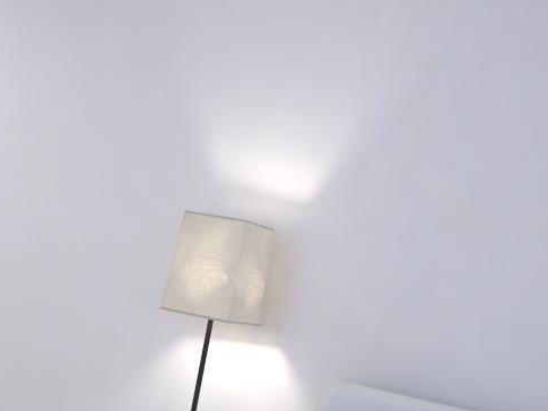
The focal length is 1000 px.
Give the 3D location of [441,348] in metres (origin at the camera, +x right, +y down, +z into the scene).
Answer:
(0.43, 0.37, 2.57)

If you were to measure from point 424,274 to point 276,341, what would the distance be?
471 mm

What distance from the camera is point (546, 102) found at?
8.35ft

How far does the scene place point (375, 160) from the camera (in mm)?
2743

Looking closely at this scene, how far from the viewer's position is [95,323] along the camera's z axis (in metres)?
3.11

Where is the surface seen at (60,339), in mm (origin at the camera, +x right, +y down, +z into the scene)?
(-679, 426, 3168)

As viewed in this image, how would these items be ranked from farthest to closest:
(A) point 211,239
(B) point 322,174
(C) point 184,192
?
(C) point 184,192
(B) point 322,174
(A) point 211,239

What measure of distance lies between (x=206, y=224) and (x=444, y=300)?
0.66 metres

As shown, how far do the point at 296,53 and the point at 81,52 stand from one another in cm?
80

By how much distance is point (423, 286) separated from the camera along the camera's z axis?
2.62 metres

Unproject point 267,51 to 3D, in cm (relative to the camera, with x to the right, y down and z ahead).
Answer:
(-2, -45, 297)

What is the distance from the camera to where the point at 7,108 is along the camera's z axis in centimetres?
344

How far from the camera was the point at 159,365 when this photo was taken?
9.75 feet

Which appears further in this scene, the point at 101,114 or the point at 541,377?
the point at 101,114

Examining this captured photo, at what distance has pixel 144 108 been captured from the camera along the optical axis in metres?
3.15

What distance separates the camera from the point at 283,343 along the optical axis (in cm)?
279

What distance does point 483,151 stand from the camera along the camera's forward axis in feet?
8.53

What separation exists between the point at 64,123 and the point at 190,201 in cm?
58

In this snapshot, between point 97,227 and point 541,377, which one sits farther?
point 97,227

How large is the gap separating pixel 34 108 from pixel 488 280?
1.67 metres

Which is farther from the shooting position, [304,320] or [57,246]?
[57,246]

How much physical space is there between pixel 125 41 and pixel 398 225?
44.7 inches

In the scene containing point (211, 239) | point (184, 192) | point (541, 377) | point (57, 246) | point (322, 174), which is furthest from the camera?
point (57, 246)
